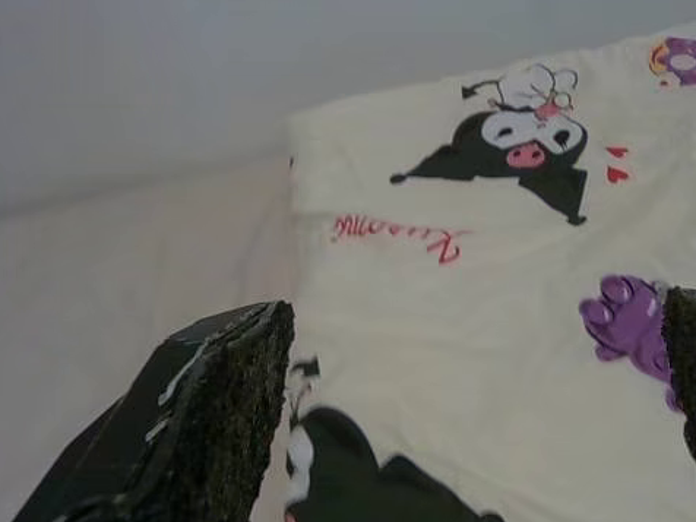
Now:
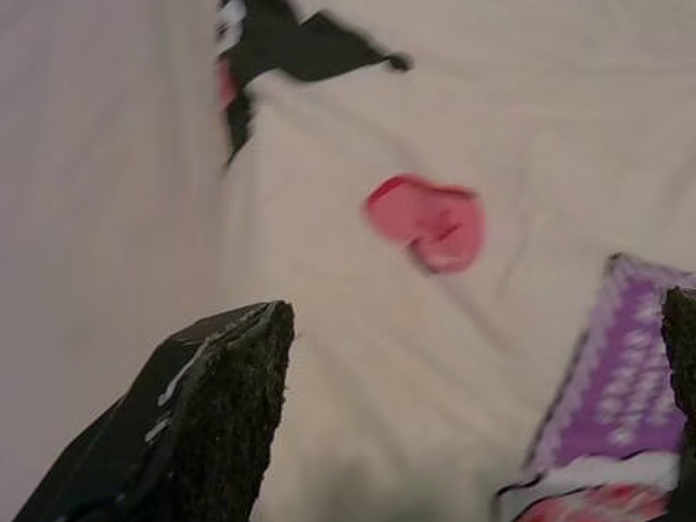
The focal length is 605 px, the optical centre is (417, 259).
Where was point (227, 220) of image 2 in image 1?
out of view
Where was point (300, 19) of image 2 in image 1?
[373, 468]
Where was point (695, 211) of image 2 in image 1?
out of view
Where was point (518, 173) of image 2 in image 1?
out of view
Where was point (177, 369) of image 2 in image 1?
on the gripper
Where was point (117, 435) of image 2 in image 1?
on the gripper
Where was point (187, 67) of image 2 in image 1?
hidden
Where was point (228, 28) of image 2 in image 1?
[296, 472]
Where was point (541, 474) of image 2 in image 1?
out of view
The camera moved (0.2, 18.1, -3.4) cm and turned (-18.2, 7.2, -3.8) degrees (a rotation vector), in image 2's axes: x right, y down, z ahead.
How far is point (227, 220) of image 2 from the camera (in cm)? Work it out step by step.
Match in image 1: out of view, so can't triangulate
Estimated depth ≈ 40.9 cm
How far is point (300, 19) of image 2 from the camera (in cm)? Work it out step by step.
Match in image 1: (373, 468)
Lens distortion: small
With the camera's turn undone = (373, 468) rotated by (18.2, -7.2, 3.8) degrees = (292, 264)
Disparity in y = 264 - 19 = 245 px
Pixels from centre = 264 - 259 = 5 px
Depth = (focal length * move down - pixels from centre * move ahead) / disparity = (605 * 18.1 - 5 * (-3.4)) / 245 = (10950.5 - (-17)) / 245 = 10967.5 / 245 = 44.8 cm
